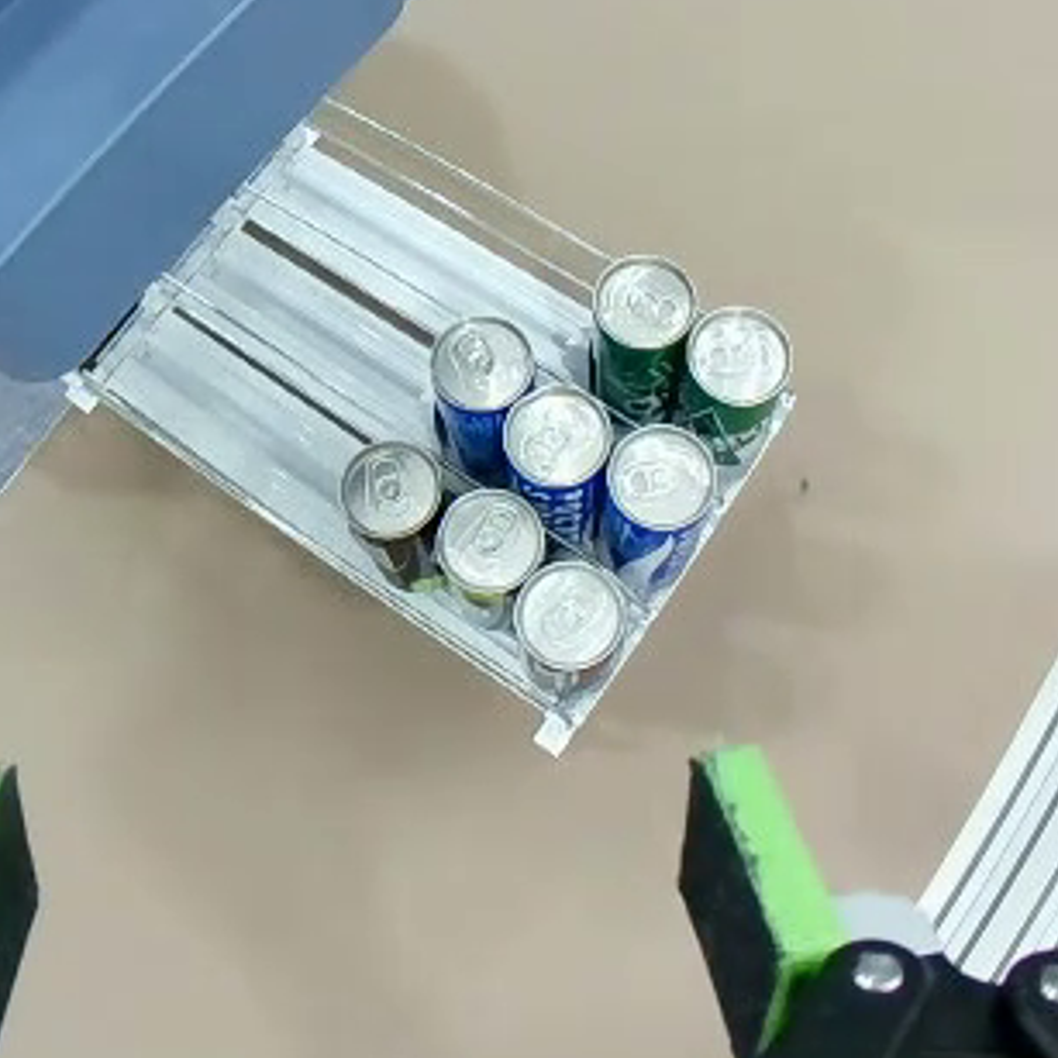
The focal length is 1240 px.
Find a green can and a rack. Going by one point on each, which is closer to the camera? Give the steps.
Green can: pixel (742, 349), depth ≈ 58.5 cm
Rack: pixel (273, 353), depth ≈ 77.3 cm
Depths: 58.5 < 77.3
Closer: green can
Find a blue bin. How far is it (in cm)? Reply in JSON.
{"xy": [46, 77], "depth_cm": 62.5}
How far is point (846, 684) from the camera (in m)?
0.653
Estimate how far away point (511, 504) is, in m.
0.592
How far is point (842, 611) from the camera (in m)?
0.668
